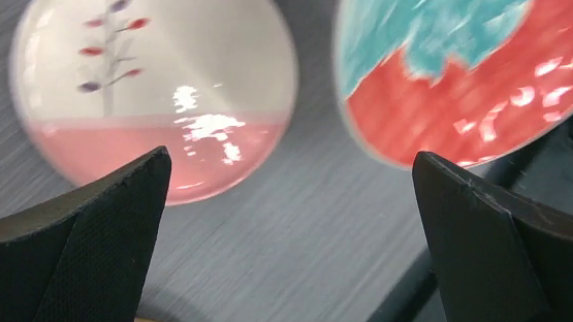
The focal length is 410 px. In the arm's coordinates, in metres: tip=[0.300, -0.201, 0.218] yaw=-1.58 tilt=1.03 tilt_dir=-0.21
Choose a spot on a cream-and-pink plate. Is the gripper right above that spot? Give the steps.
Cream-and-pink plate: at (153, 44)
Going straight down, the gripper lands at: (220, 155)
Offset right in the picture ~ -0.056 m
Offset up in the picture ~ 0.087 m
Picture right, in the arm's axes = (cos(yaw), sin(yaw)) = (cos(-1.58), sin(-1.58)) = (-0.009, -1.000)
Picture up, in the arm's axes = (-sin(yaw), cos(yaw)) = (1.000, -0.009)
Move = offset right * picture right + offset up * picture up = -0.056 * (-0.009, -1.000) + 0.087 * (1.000, -0.009) = (0.088, 0.055) m
Target = tip + move = (0.300, -0.201) + (0.088, 0.055) = (0.388, -0.146) m
Length of the move = sqrt(0.088**2 + 0.055**2) = 0.104 m
Lined up (within 0.02 m)? 0.104 >= 0.02, so no
